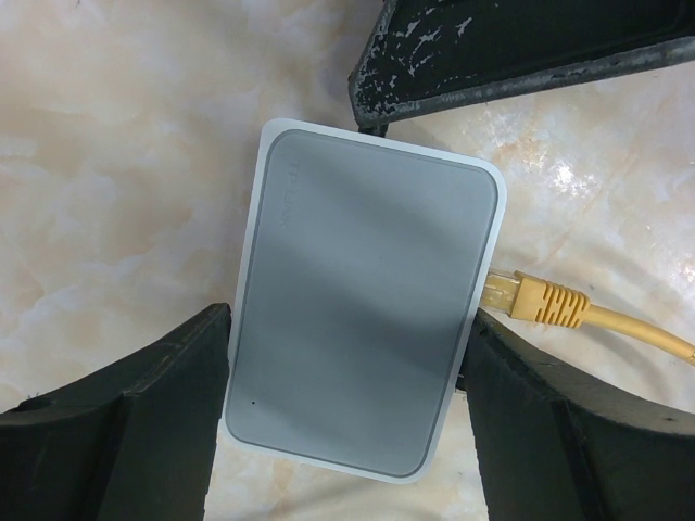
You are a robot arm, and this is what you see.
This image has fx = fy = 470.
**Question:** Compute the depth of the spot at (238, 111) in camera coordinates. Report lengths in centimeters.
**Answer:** It's 15.1 cm away.

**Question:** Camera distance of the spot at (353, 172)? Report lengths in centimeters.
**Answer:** About 12.8 cm.

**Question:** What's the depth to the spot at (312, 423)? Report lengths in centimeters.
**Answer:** About 14.5 cm from the camera.

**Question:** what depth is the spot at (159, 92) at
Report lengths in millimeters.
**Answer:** 148 mm.

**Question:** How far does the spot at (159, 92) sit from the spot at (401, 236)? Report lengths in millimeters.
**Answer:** About 90 mm.

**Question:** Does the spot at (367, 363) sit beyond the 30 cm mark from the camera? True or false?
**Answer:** false

